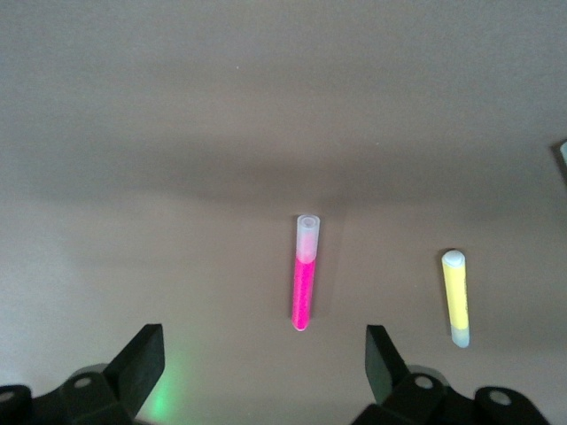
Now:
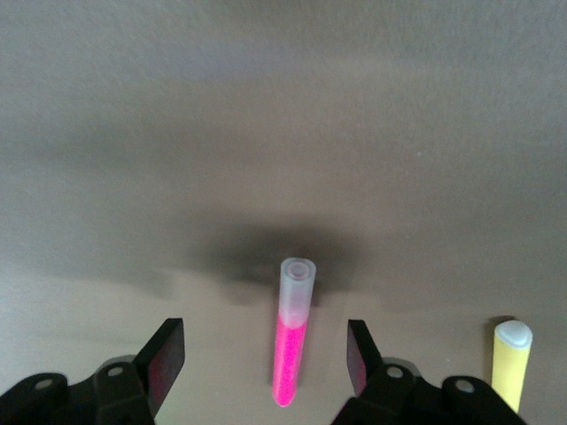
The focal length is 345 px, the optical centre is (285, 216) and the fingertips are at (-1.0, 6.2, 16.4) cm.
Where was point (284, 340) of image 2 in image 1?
[300, 274]
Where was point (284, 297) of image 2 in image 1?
[300, 241]
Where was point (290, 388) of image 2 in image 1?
[305, 313]
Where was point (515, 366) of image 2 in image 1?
[457, 281]
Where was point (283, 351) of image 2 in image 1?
[300, 282]
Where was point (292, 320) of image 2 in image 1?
[306, 257]
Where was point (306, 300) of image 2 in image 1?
[314, 242]
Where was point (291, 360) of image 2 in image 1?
[306, 289]
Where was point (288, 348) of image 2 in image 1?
[303, 279]
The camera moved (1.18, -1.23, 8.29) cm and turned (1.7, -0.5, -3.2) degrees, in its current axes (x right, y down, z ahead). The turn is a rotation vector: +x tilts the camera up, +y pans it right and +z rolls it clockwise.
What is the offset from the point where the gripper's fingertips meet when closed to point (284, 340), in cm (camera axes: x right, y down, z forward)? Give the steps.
Same point in image 1: (300, 274)
Lens distortion: small
With the camera's turn undone = (300, 274) rotated by (-1.7, 0.5, 3.2) degrees = (300, 285)
Disparity in y = 285 - 340 = -55 px
Pixels from centre = 285 - 216 = 69 px
Depth = (focal length * move down - pixels from centre * move ahead) / disparity = (345 * (-1.23) - 69 * 8.29) / (-55) = (-424.35 - 572.01) / (-55) = -996.36 / (-55) = 18.1 cm
Right of the camera = (x - centre x) * depth / focal length = (284 - 285) * 18.1 / 345 = -0.1 cm
Down from the camera = (y - centre y) * depth / focal length = (340 - 216) * 18.1 / 345 = 6.5 cm
From the fingertips = (right, down, depth) - fingertips = (-0.1, 6.5, 18.1) - (-1.0, 6.2, 16.4) = (0.9, 0.3, 1.7) cm
Would the fingertips close on that exact spot? no
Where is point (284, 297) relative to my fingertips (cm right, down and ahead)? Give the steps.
Same point in image 1: (300, 241)
Lens distortion: small
With the camera's turn undone = (300, 241) rotated by (-1.7, 0.5, 3.2) degrees = (301, 252)
Disparity in y = 252 - 297 = -45 px
Pixels from centre = 252 - 216 = 36 px
Depth = (focal length * move down - pixels from centre * move ahead) / disparity = (345 * (-1.23) - 36 * 8.29) / (-45) = (-424.35 - 298.44) / (-45) = -722.79 / (-45) = 16.1 cm
Right of the camera = (x - centre x) * depth / focal length = (284 - 285) * 16.1 / 345 = 0.0 cm
Down from the camera = (y - centre y) * depth / focal length = (297 - 216) * 16.1 / 345 = 3.8 cm
From the fingertips = (right, down, depth) - fingertips = (0.0, 3.8, 16.1) - (-1.0, 6.2, 16.4) = (1.0, -2.4, -0.3) cm
Would the fingertips close on that exact spot? no
